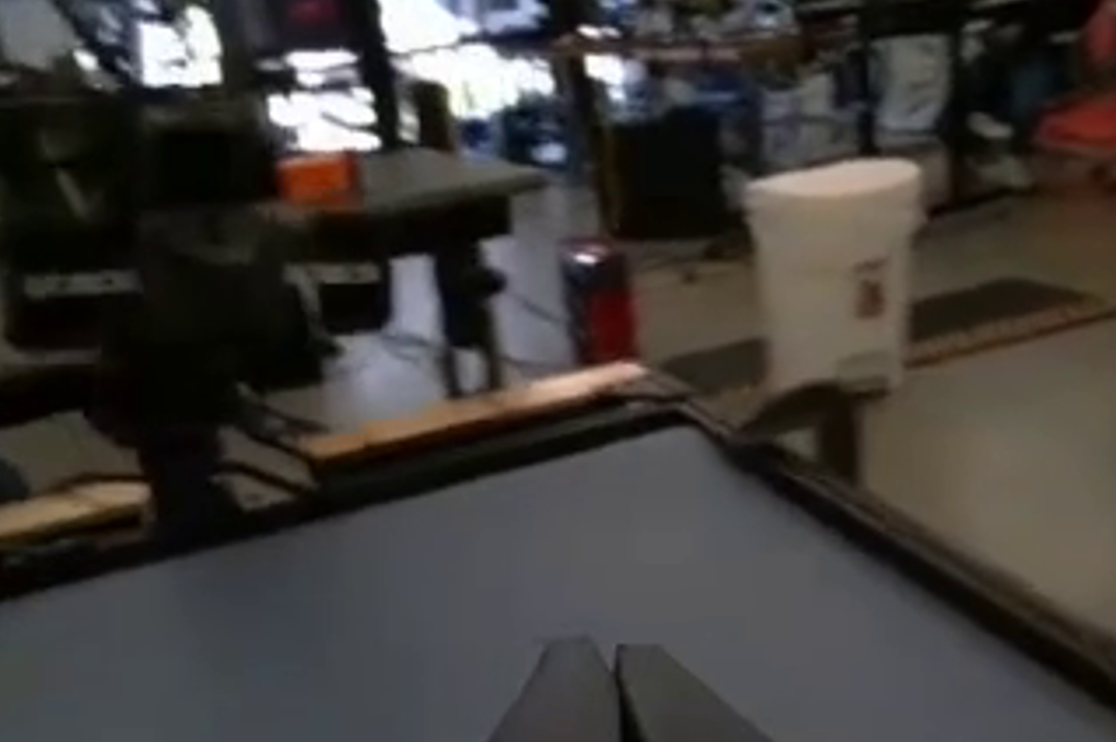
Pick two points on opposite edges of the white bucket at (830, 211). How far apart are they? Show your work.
True size: about 39.4 cm
Edges: (757, 274), (907, 274)
Size in pixels = 907 - 757 = 150 px
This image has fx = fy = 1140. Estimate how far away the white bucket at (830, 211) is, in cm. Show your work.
Distance from the camera = focal length * true size / size in pixels = 1140 * 39.4 / 150 = 299.4 cm
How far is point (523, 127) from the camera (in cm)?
510.7
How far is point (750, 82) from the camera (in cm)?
475.2
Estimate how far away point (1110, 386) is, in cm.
302.3
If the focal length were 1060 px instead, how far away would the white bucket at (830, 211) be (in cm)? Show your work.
Distance from the camera = focal length * true size / size in pixels = 1060 * 39.4 / 150 = 278.4 cm
